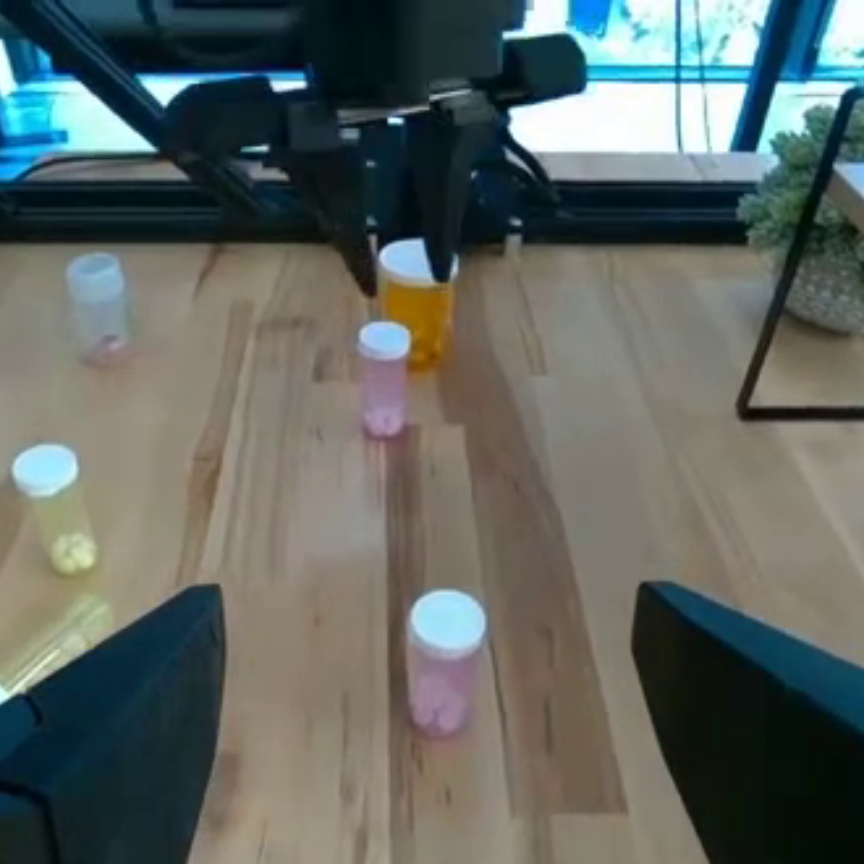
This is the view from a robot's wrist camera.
Which is nearer to bumping into the bottom border of the picture: the pink bottle near (443, 687) or the upright orange medicine bottle near (417, 305)?
Answer:
the pink bottle
To focus on the upright orange medicine bottle near (417, 305) instead of the pink bottle near (443, 687), should a photographer set the lens farther or nearer?
Answer:
farther
